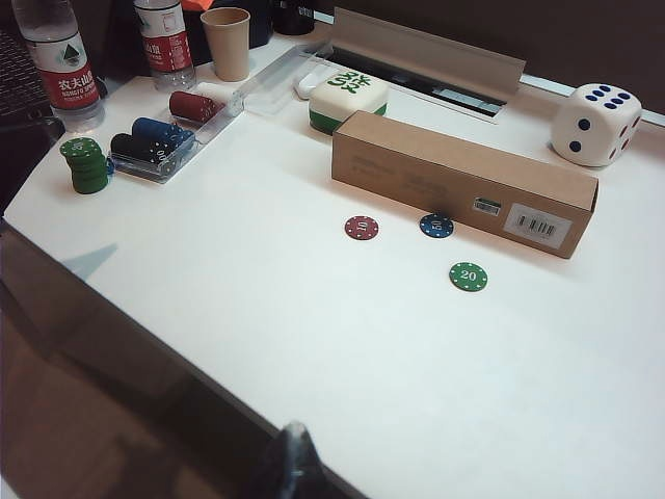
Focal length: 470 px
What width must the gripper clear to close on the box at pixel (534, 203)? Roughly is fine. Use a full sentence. In reality, the box at pixel (534, 203) is 9 centimetres wide.
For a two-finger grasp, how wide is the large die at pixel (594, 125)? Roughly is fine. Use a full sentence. The span of the large die at pixel (594, 125) from edge to edge is 10 centimetres.
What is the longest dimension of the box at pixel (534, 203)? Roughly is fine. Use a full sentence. Along its longest axis, the box at pixel (534, 203) measures 29 centimetres.
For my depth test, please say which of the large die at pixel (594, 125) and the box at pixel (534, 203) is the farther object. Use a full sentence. From the camera's viewpoint, the farther of the large die at pixel (594, 125) and the box at pixel (534, 203) is the large die.
